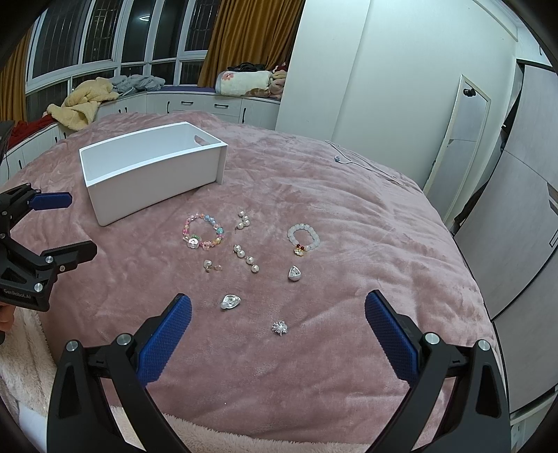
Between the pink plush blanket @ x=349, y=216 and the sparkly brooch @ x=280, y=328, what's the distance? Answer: I'd say 30.8 cm.
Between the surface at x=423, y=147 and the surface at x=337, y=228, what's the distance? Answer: I'd say 138.4 cm.
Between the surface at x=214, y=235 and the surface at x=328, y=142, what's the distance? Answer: I'd say 72.3 cm.
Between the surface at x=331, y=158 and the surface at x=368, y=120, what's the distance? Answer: I'd say 81.8 cm.
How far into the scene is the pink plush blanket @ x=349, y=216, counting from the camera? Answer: Depth: 47.0 cm.
